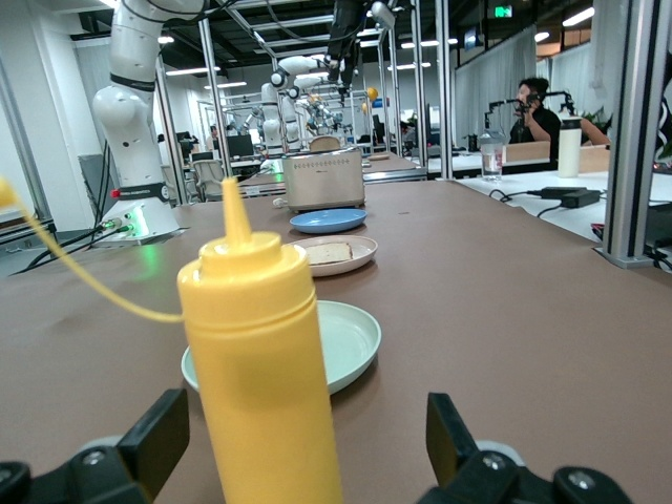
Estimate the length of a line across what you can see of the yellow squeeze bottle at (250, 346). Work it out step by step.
Actual size ≈ 5.6 cm
Endpoints: (193, 356), (318, 335)
Size in the image = √((318 - 193)² + (356 - 335)²) = 127 px
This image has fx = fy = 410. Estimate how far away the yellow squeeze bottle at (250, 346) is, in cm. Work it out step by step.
Distance from the camera = focal length · actual size / size in the image = 410 · 5.6 / 127 = 18.1 cm
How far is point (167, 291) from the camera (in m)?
0.677
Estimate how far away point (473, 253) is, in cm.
71.3
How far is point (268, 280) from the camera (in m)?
0.166
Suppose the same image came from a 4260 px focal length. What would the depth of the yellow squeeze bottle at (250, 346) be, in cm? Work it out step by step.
Distance from the camera = focal length · actual size / size in the image = 4260 · 5.6 / 127 = 187.8 cm
